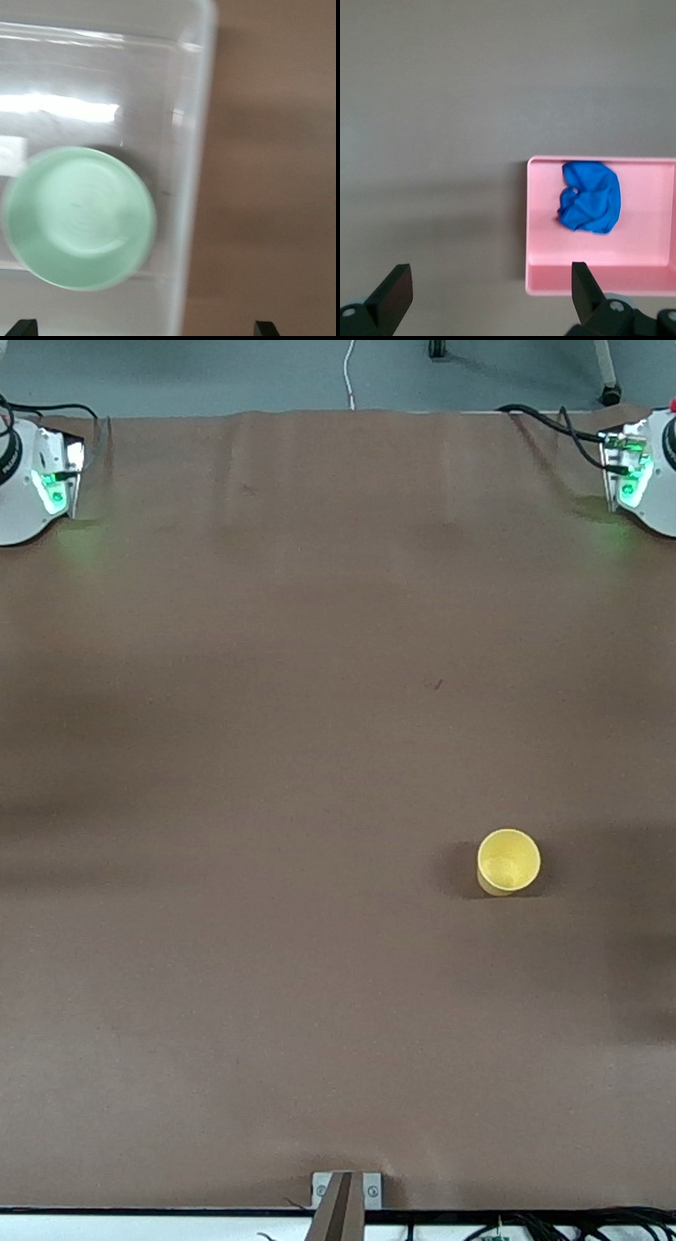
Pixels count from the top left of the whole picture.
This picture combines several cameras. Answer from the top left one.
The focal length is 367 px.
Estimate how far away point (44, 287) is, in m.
0.332
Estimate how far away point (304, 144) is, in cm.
33.2
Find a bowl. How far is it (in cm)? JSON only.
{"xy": [80, 219], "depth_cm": 34.1}
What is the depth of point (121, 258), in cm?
33.1
